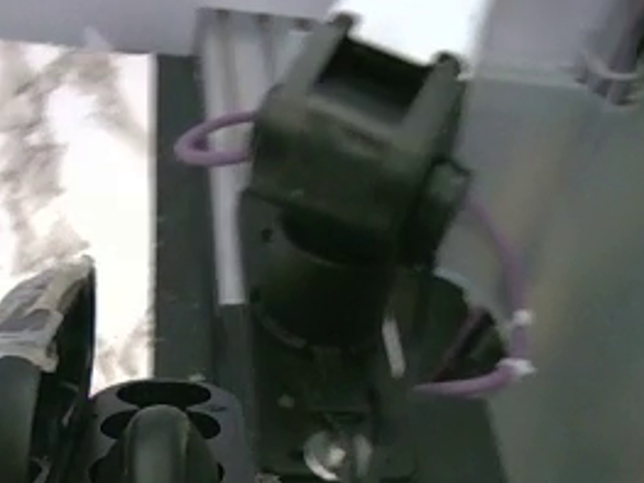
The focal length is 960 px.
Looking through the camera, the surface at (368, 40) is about thirty-nine centimetres away.
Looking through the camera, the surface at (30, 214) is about fifty-one centimetres away.
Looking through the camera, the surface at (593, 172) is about sixty-six centimetres away.
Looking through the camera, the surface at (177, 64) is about sixty-six centimetres away.
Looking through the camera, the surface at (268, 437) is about forty-two centimetres away.
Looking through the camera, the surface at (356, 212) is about thirty-eight centimetres away.
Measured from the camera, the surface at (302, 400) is forty-four centimetres away.
